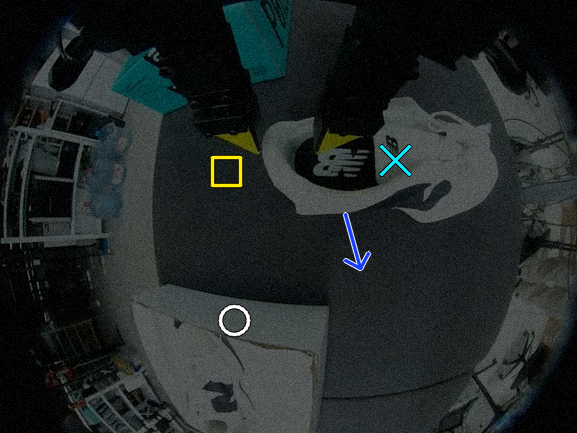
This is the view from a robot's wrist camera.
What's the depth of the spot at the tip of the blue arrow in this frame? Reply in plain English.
Around 21.8 centimeters.
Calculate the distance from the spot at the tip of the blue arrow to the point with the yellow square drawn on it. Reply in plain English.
I'd say 22.6 centimeters.
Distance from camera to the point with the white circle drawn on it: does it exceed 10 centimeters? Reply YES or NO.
YES.
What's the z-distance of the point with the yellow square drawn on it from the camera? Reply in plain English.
Around 26.4 centimeters.
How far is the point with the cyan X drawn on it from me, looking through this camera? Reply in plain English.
Maybe 13.4 centimeters.
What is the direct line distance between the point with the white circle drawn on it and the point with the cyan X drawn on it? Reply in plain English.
I get 22.4 centimeters.
